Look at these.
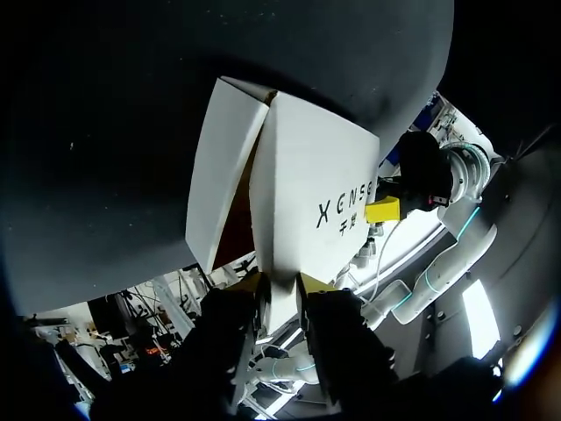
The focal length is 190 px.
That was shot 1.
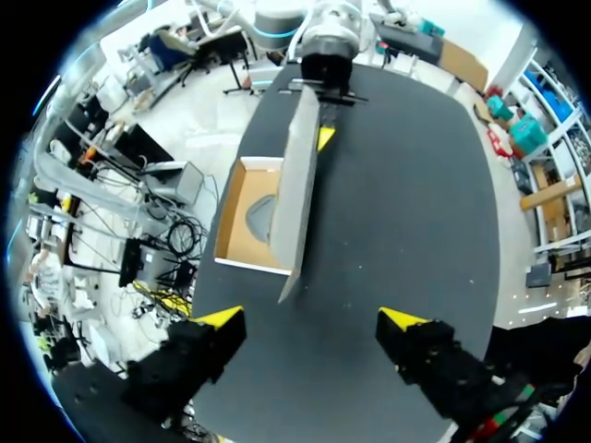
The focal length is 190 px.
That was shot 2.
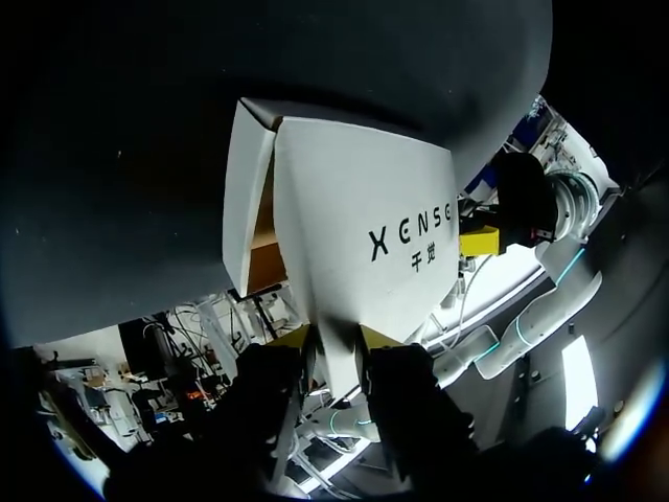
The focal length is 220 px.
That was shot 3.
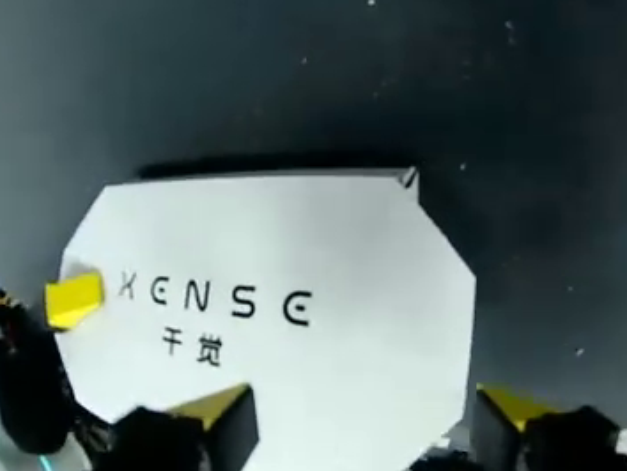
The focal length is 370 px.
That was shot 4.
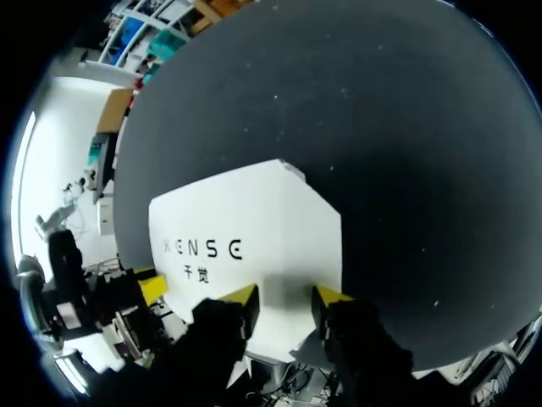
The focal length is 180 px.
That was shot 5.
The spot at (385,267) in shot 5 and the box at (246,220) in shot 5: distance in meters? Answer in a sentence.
The spot at (385,267) in shot 5 and the box at (246,220) in shot 5 sit about 0.115 meters from each other.
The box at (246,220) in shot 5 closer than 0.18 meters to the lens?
yes
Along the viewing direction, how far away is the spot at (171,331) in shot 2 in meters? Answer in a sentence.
The spot at (171,331) in shot 2 lies at roughly 0.064 meters from the camera.
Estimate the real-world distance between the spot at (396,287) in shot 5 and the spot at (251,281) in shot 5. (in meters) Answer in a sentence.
distance from the spot at (396,287) in shot 5 to the spot at (251,281) in shot 5 is roughly 0.118 meters
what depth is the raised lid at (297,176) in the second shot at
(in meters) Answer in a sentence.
The camera is separated from the raised lid at (297,176) in the second shot by 0.168 meters.
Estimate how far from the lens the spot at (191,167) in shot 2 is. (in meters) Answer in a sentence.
The range from the camera to the spot at (191,167) in shot 2 is 0.954 meters.
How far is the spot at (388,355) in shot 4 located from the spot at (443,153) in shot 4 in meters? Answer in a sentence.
The distance from the spot at (388,355) in shot 4 to the spot at (443,153) in shot 4 is 0.105 meters.
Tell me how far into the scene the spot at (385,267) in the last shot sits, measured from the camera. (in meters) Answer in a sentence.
The z-distance from the camera to the spot at (385,267) in the last shot is 0.121 meters.
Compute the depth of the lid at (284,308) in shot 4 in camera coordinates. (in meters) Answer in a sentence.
Looking through the camera, the lid at (284,308) in shot 4 is about 0.162 meters away.
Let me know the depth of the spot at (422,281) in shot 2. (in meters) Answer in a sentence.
From where the picture was taken, the spot at (422,281) in shot 2 is about 0.316 meters away.
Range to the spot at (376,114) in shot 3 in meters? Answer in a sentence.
From where the picture was taken, the spot at (376,114) in shot 3 is about 0.153 meters away.
